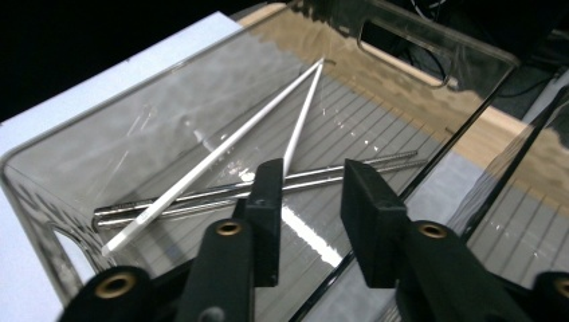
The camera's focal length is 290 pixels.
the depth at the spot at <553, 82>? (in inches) 48.7 inches from the camera.
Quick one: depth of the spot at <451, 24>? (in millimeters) About 1403 millimeters from the camera.
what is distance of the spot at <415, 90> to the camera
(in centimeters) It's roughly 24.4 centimeters from the lens.
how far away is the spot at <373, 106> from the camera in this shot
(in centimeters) Depth: 25.9 centimeters.
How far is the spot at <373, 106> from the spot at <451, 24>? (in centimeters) I'd say 149.0 centimeters.
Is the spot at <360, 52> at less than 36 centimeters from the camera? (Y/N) Y
